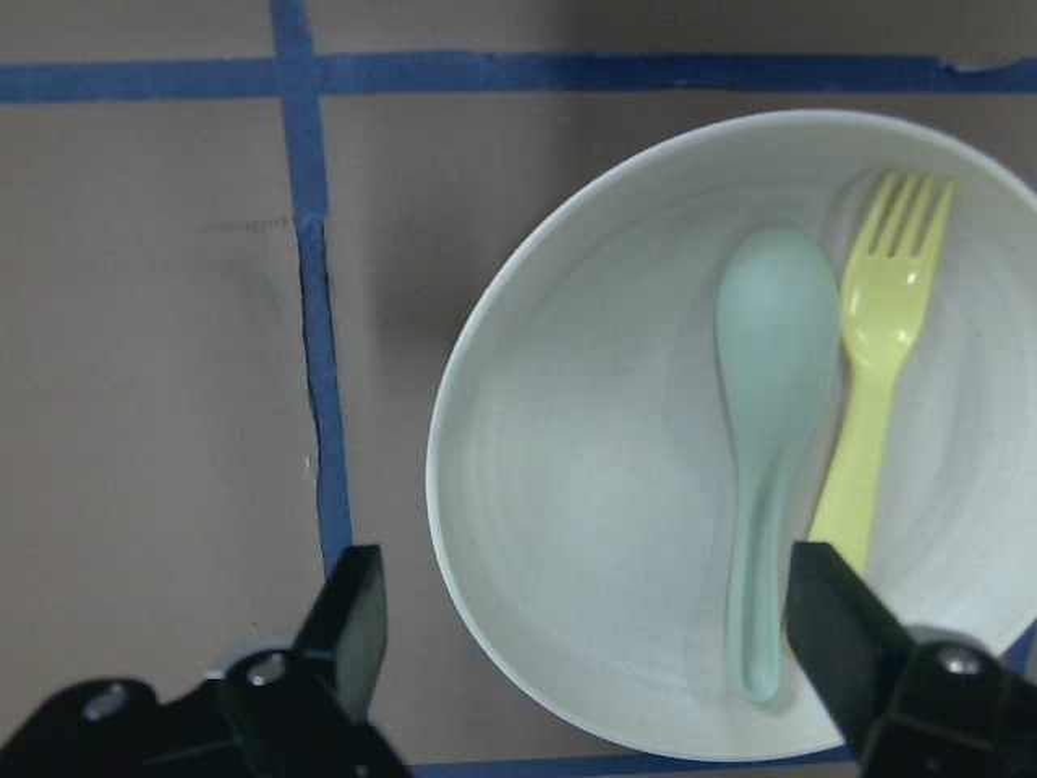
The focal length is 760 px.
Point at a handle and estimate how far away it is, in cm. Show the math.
Position in the image: (844, 514)
Endpoints: (831, 467), (879, 475)
Apparent size = sqrt((879 - 831)^2 + (475 - 467)^2) = 49 px
Physical size: about 1.4 cm
Depth = focal length * physical size / apparent size = 760 * 1.4 / 49 = 21.7 cm
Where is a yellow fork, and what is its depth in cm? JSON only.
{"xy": [887, 279], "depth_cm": 21.3}
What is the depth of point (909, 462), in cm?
24.8
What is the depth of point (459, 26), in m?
0.196
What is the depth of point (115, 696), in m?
0.096
